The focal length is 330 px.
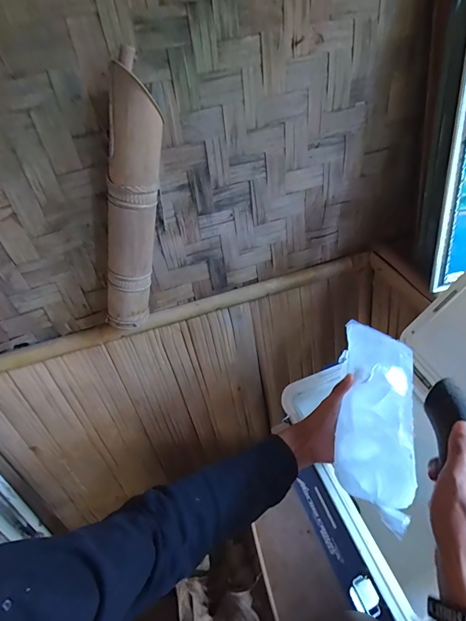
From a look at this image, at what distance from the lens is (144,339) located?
0.747m

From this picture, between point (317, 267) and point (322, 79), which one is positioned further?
point (317, 267)

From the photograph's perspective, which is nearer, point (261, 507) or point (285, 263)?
point (261, 507)

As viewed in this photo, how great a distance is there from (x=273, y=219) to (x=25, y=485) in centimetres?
90.9

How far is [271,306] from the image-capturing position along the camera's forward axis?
0.794 m

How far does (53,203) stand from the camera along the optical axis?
55.0cm

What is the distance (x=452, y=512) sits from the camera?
0.282 m

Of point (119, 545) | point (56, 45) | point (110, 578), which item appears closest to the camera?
point (110, 578)

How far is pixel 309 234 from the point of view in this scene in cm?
73.5

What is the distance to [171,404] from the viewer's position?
86.9 centimetres

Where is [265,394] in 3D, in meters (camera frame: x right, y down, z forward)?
(0.091, 0.234, 0.914)

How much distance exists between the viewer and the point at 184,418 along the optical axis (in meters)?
0.894

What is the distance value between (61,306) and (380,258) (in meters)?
0.721

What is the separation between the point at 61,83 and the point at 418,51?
1.966 feet

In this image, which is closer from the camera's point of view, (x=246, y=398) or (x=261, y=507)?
(x=261, y=507)

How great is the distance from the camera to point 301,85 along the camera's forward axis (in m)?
0.558

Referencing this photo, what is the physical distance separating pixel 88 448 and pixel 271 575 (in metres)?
0.530

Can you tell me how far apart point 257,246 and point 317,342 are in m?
0.337

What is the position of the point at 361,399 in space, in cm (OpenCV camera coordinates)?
(17.2, 12.0, 44.4)

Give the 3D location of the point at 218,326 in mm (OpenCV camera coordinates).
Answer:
(-35, 38, 783)

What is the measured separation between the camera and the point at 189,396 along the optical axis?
34.25 inches

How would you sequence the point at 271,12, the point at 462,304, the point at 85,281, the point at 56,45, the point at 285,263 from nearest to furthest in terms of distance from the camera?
the point at 56,45, the point at 271,12, the point at 462,304, the point at 85,281, the point at 285,263

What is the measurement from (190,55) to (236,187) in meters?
0.212
